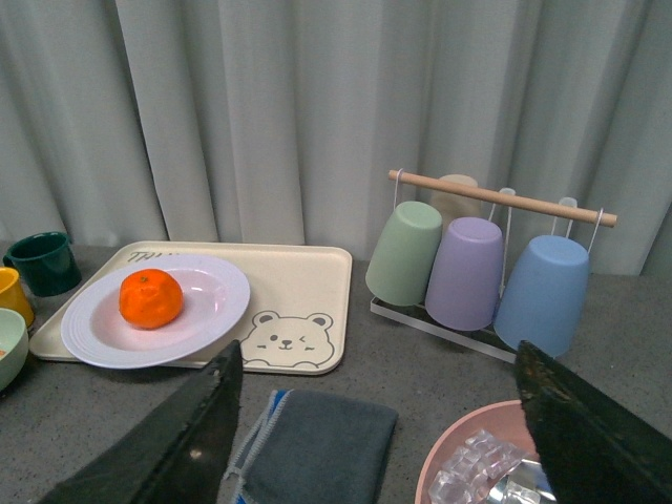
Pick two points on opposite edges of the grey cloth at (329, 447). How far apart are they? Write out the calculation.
Physical span: about 13.4 cm
Edge pixels: (242, 447), (387, 447)
Span in the image = 387 - 242 = 145 px
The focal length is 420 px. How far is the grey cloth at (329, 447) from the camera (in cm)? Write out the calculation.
Depth = focal length * physical span / span in the image = 420 * 13.4 / 145 = 38.8 cm
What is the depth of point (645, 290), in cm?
61.0
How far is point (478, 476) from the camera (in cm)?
29.1
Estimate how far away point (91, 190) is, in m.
0.686
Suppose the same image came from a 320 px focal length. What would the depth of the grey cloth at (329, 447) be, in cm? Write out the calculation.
Depth = focal length * physical span / span in the image = 320 * 13.4 / 145 = 29.6 cm
